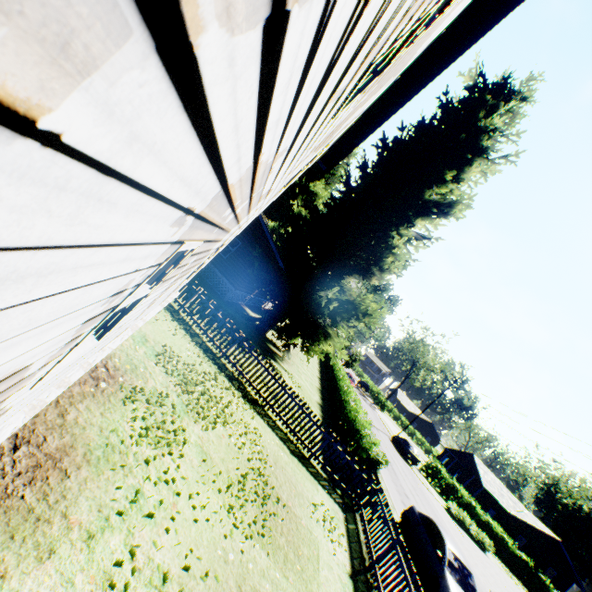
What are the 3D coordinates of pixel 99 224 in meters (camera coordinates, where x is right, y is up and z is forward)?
(-0.53, 0.19, 0.80)

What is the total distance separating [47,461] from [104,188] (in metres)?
4.87

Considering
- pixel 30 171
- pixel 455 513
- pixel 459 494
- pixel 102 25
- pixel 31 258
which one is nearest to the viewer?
pixel 102 25

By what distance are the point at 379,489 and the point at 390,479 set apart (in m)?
10.6

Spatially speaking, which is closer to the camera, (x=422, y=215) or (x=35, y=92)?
(x=35, y=92)

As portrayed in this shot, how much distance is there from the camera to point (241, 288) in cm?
2083

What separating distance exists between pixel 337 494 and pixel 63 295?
12080 millimetres

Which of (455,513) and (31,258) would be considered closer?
(31,258)

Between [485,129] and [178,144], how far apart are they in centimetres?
2403

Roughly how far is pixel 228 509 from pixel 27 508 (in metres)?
3.42

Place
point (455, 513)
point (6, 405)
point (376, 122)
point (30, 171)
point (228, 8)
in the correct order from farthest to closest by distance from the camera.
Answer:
point (455, 513) → point (376, 122) → point (6, 405) → point (228, 8) → point (30, 171)

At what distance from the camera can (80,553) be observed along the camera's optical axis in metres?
3.39

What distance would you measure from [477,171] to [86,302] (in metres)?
23.6

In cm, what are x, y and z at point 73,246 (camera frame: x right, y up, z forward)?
(-59, 13, 78)

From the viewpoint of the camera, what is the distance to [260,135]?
136 cm

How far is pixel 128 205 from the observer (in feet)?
2.77

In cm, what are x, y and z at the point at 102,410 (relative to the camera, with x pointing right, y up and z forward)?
(-337, -199, 515)

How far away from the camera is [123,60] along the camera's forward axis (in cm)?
42

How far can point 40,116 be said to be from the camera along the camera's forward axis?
0.39m

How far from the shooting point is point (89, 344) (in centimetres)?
300

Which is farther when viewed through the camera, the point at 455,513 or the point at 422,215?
the point at 455,513

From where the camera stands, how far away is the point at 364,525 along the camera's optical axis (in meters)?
9.77

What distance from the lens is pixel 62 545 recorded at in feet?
10.9
